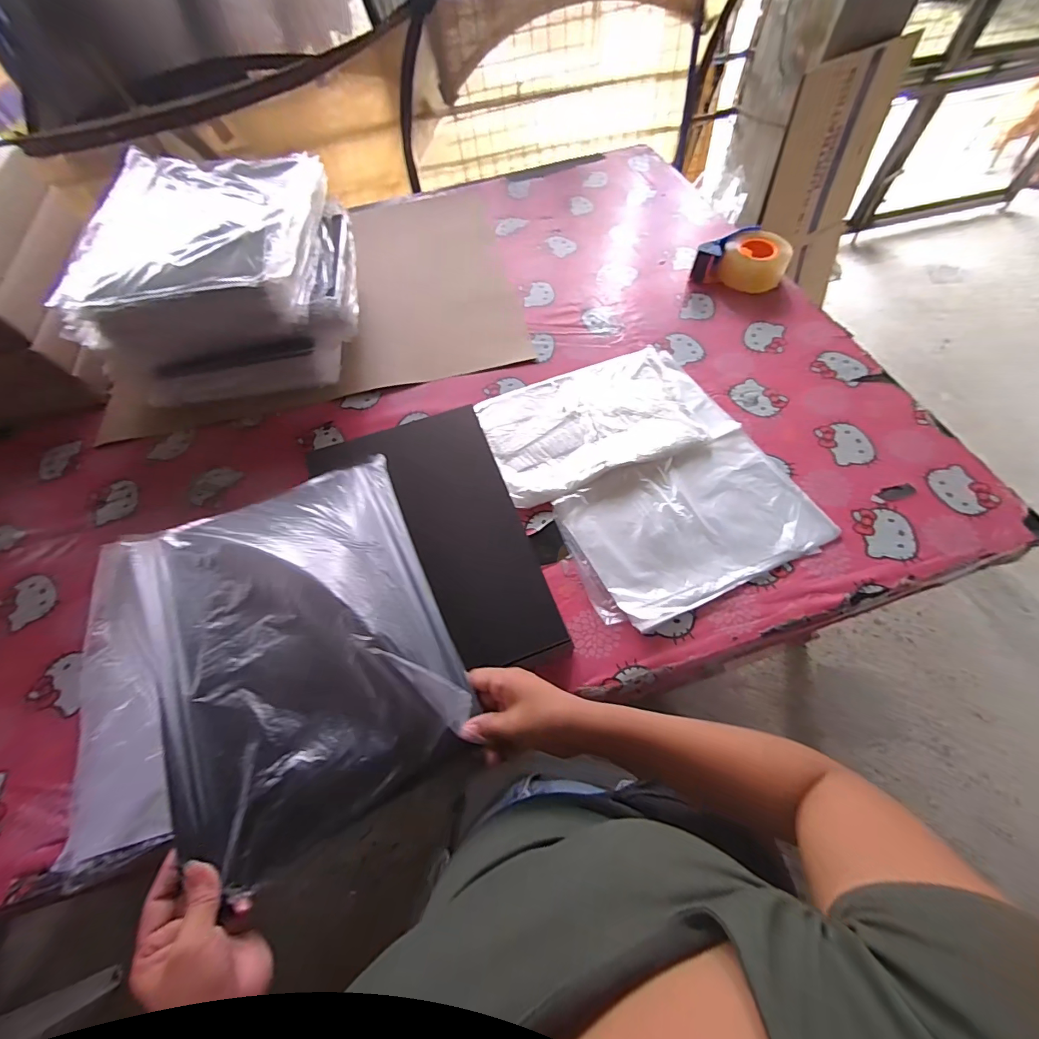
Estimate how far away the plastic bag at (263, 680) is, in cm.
42.9
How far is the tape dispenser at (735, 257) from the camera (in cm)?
84.2
